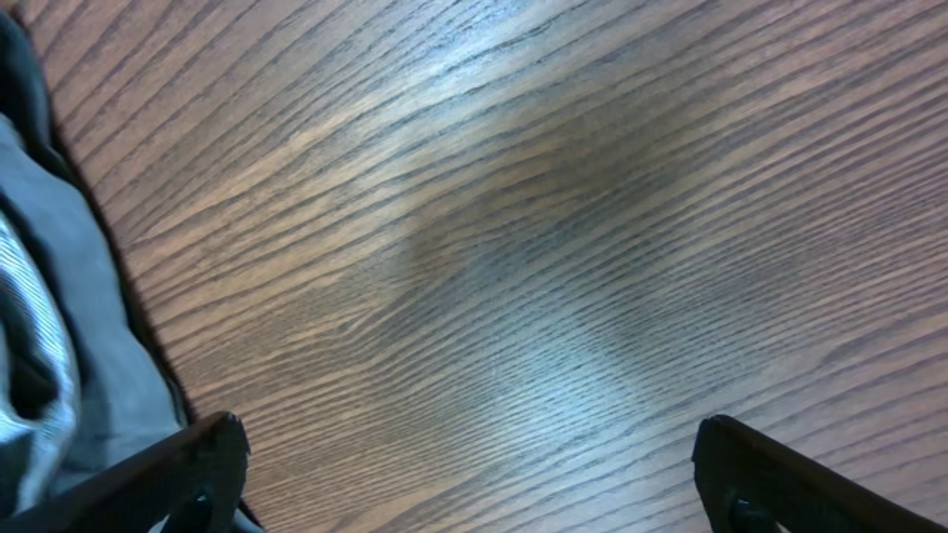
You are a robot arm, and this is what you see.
the grey cloth seen at (x=107, y=413) distance from viewpoint (millimetres) = 235
the grey cloth seen at (x=107, y=413) left-right offset (millimetres; positive means right) = -180
